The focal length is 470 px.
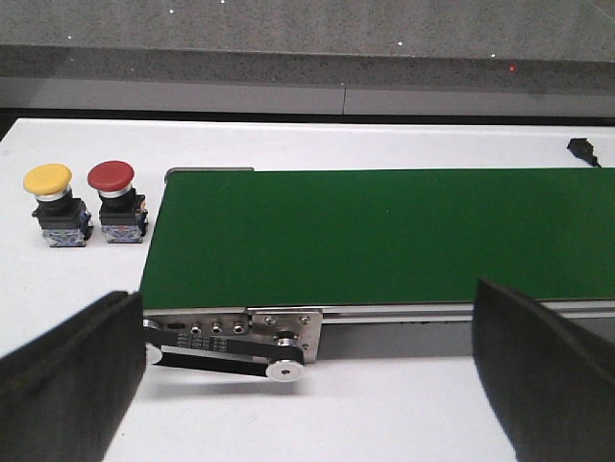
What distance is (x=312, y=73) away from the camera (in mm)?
571

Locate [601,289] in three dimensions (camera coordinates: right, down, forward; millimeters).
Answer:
(215, 58, 349)

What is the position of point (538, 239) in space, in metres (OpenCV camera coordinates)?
(0.186, 0.024, 0.383)

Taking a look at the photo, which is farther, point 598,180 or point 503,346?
point 598,180

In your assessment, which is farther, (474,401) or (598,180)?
(598,180)

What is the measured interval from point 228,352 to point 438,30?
0.492m

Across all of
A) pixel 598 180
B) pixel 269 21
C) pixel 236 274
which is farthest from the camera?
pixel 269 21

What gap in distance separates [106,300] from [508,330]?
0.257 feet

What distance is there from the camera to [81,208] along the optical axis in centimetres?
44.4

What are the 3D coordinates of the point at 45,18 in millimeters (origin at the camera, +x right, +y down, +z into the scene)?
(-327, -237, 590)

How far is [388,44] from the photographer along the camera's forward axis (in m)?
0.575

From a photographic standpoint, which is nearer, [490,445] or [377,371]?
[490,445]

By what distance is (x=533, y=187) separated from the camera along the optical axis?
430 mm

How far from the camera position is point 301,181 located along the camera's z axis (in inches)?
16.68

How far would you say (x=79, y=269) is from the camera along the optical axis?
1.420ft

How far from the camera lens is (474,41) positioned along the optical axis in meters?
0.587

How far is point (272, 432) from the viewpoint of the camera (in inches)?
13.01

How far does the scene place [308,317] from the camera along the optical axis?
1.075ft

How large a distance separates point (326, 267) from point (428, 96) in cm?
33.9

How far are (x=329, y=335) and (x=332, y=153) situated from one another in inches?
9.95

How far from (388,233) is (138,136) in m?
0.356

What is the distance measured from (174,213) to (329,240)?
0.131 metres

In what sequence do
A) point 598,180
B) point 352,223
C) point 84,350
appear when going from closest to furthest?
point 84,350
point 352,223
point 598,180
